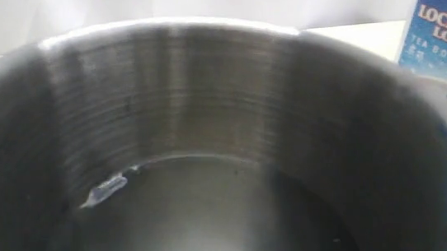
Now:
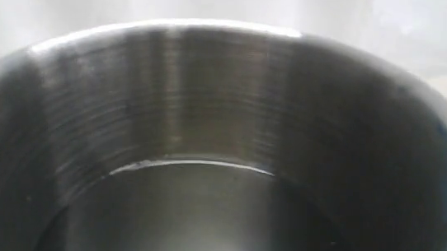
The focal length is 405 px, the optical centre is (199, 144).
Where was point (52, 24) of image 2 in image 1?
out of view
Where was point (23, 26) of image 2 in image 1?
out of view
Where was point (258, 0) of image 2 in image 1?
out of view
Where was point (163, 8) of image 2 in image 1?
out of view
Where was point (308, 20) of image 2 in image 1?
out of view
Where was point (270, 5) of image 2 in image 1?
out of view
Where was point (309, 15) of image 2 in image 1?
out of view
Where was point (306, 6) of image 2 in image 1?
out of view
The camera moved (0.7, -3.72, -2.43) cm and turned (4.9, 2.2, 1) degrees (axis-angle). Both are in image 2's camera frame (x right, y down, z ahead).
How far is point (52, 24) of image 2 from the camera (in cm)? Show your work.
Match in image 1: out of view, so can't triangulate
Depth ≈ 35.7 cm
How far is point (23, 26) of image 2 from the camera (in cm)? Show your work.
Match in image 1: out of view, so can't triangulate
Depth ≈ 35.0 cm
